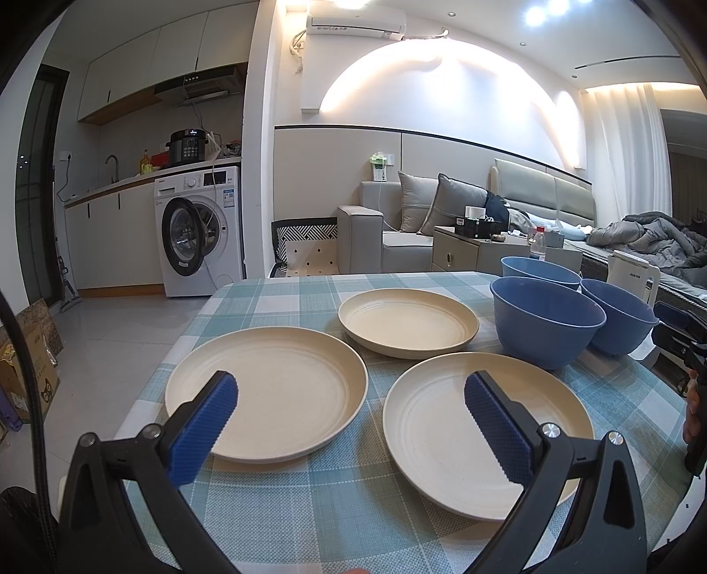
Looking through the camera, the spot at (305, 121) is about 1.86 metres away.
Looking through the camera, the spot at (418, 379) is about 0.25 metres away.
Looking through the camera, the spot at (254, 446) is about 0.19 metres away.
